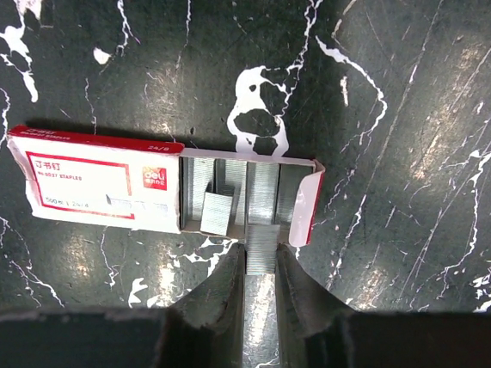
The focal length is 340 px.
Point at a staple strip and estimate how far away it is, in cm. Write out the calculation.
Position in the image: (261, 243)
Opposite edges: (259, 274), (263, 225)
Apparent size = sqrt((263 - 259)^2 + (274 - 225)^2) = 49 px
Physical size: about 2.1 cm
Depth = focal length * physical size / apparent size = 340 * 2.1 / 49 = 14.6 cm
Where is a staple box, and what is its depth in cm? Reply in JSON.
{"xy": [100, 180], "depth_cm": 13.8}
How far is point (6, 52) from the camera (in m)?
0.124
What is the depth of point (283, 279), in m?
0.101
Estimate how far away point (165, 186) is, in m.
0.138
